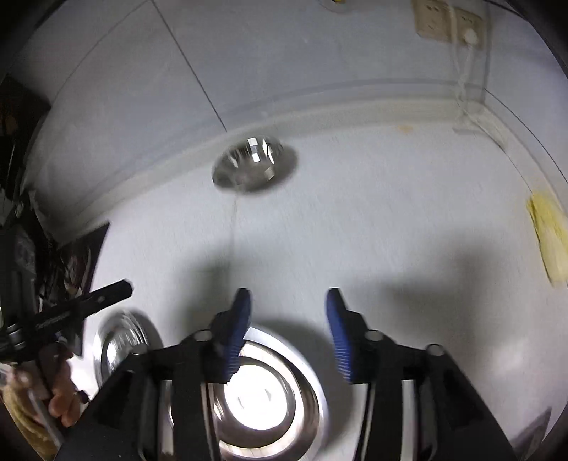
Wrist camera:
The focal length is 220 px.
Q1. Which is the more distant of pixel (275, 109) and pixel (176, 185)?
A1. pixel (176, 185)

Q2. Which is the more distant of pixel (159, 199) and pixel (454, 260)?
A2. pixel (159, 199)

Q3. Which is the more distant of pixel (428, 81) and pixel (110, 154)?
A3. pixel (110, 154)

Q4. So how far away from us is pixel (135, 85) in this picture? (Unit: mm) Number only.
A4. 256

Q5. How much is the distance from pixel (176, 185) to pixel (135, 85)? (Unit: mm) Number only.
A5. 252

Q6. How far is pixel (454, 260) located from pixel (110, 154)? (Unit: mm) Number only.
A6. 707

